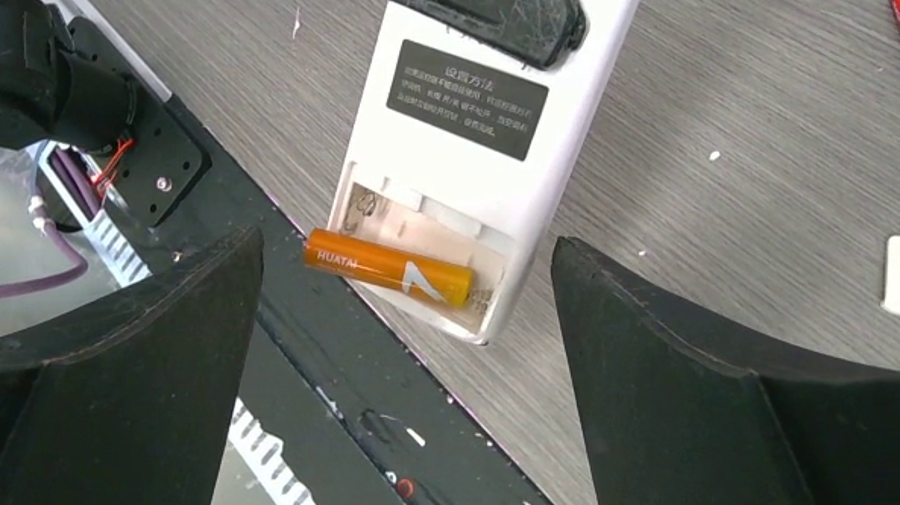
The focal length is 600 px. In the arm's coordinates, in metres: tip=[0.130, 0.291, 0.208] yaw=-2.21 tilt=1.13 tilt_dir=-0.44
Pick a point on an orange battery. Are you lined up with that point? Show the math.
Orange battery: pixel (389, 267)
Spot straight below the gripper: (405, 247)
Gap right in the picture ≈ -0.004 m
Gap up in the picture ≈ -0.005 m
Picture right, in the arm's axes = (cos(yaw), sin(yaw)) = (cos(-2.21), sin(-2.21)) = (-0.597, -0.803)
Picture up, in the arm's axes = (-sin(yaw), cos(yaw)) = (0.803, -0.597)
Move = gap right · picture right + gap up · picture up = -0.004 · (-0.597, -0.803) + (-0.005) · (0.803, -0.597) = (-0.002, 0.006) m
New position = tip + move = (0.130, 0.291) + (-0.002, 0.006) = (0.128, 0.297) m
Distance to move = √((-0.002)² + 0.006²) = 0.006 m
Lined up (within 0.02 m)? 0.006 < 0.02, so yes
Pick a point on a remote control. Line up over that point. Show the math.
Remote control: pixel (468, 102)
Spot straight below the gripper: (405, 247)
Gap right in the picture ≈ 0.022 m
Gap up in the picture ≈ 0.030 m
Picture right, in the arm's axes = (cos(yaw), sin(yaw)) = (cos(-2.21), sin(-2.21)) = (-0.597, -0.803)
Picture up, in the arm's axes = (-sin(yaw), cos(yaw)) = (0.803, -0.597)
Move = gap right · picture right + gap up · picture up = 0.022 · (-0.597, -0.803) + 0.030 · (0.803, -0.597) = (0.011, -0.036) m
New position = tip + move = (0.130, 0.291) + (0.011, -0.036) = (0.141, 0.255) m
Distance to move = √(0.011² + (-0.036)²) = 0.038 m
Lined up already (within 0.02 m)? 0.038 ≥ 0.02, so no
